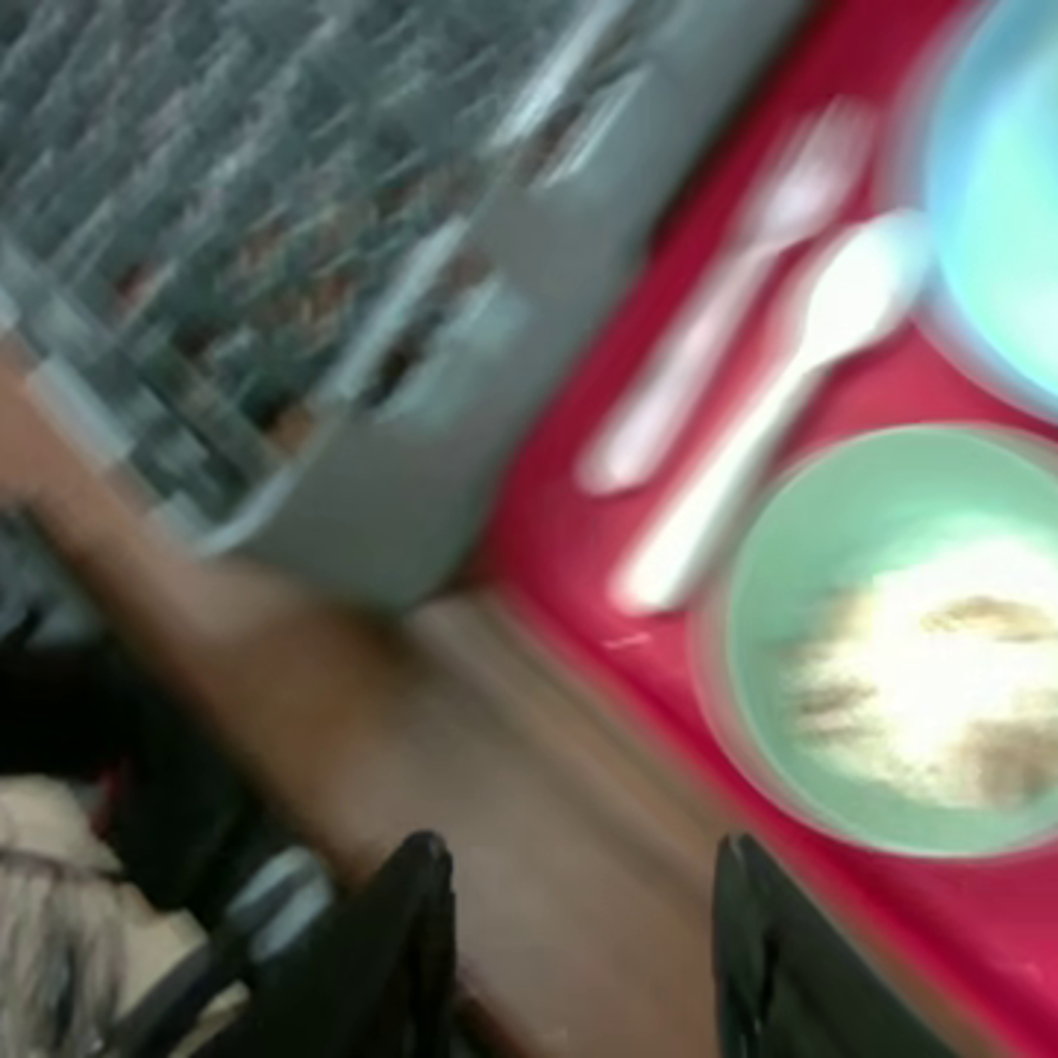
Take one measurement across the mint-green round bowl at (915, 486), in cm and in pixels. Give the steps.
Real size ≈ 12.2 cm
Edge pixels: (941, 427), (941, 856)
Apparent size = 856 − 427 = 429 px
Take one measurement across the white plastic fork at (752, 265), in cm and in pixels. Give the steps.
Real size ≈ 17.1 cm
Edge pixels: (601, 493), (860, 104)
Apparent size = √((860 − 601)² + (493 − 104)²) = 467 px
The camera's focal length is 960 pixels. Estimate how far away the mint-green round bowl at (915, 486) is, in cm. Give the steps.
Distance = focal length × real size ÷ apparent size = 960 × 12.2 ÷ 429 = 27.3 cm
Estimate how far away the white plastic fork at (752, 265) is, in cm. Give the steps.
Distance = focal length × real size ÷ apparent size = 960 × 17.1 ÷ 467 = 35.2 cm
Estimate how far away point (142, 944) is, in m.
0.376
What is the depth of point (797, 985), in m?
0.068
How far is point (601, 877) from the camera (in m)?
0.336
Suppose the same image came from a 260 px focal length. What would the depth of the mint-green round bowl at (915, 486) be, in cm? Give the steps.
Distance = focal length × real size ÷ apparent size = 260 × 12.2 ÷ 429 = 7.4 cm
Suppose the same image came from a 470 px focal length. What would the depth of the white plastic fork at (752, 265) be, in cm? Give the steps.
Distance = focal length × real size ÷ apparent size = 470 × 17.1 ÷ 467 = 17.2 cm
